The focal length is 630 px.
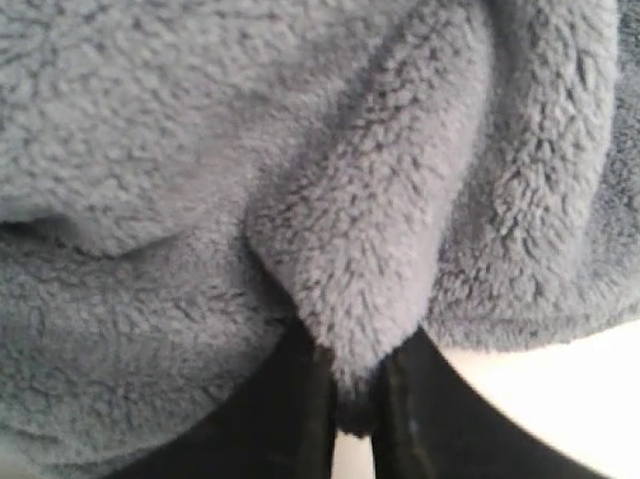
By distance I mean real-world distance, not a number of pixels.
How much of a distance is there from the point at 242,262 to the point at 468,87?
0.156ft

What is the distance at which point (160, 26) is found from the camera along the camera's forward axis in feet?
0.24

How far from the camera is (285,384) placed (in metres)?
0.09

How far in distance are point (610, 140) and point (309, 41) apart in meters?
0.05

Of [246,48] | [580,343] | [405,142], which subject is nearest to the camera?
[246,48]

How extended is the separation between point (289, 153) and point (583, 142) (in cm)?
4.7

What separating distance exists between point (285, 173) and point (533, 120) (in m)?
0.04

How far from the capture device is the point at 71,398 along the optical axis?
0.11m

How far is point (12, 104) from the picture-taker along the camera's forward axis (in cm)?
7.6

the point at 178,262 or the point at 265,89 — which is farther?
the point at 178,262

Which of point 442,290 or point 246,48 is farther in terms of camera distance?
point 442,290

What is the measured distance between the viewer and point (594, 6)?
8.4cm

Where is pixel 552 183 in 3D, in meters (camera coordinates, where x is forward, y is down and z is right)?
(0.100, -0.009, 0.038)

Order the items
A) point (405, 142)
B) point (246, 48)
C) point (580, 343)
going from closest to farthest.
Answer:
point (246, 48) → point (405, 142) → point (580, 343)

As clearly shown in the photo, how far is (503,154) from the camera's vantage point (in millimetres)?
101

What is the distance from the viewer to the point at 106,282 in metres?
0.11

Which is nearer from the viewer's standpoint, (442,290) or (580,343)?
(442,290)

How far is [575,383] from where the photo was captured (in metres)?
0.14

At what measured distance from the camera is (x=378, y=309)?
0.10 m

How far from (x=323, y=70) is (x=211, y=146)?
0.065 feet

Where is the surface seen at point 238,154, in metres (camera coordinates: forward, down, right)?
(0.098, -0.013, -0.013)

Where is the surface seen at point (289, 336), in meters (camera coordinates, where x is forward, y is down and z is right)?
(0.100, 0.015, -0.005)

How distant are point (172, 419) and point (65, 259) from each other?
0.03m
